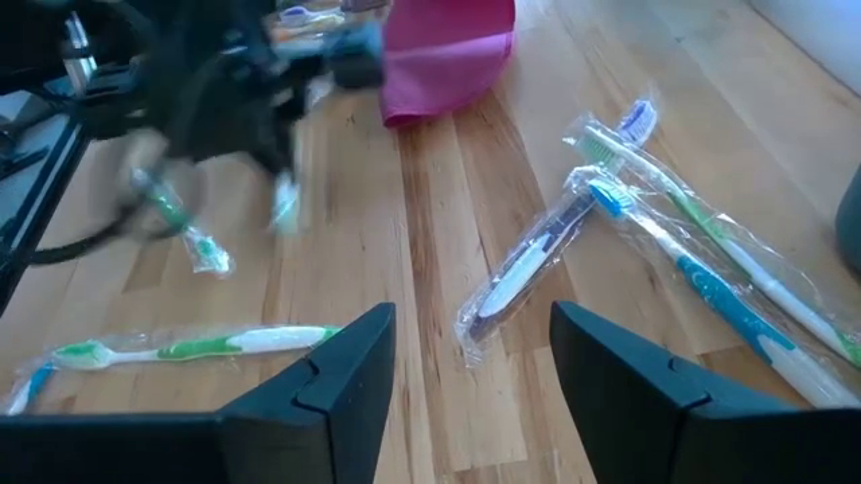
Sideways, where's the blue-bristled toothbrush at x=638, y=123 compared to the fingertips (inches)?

right by 4.5

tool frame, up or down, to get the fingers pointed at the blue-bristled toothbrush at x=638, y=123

up

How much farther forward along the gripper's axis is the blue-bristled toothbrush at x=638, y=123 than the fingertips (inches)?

7.4

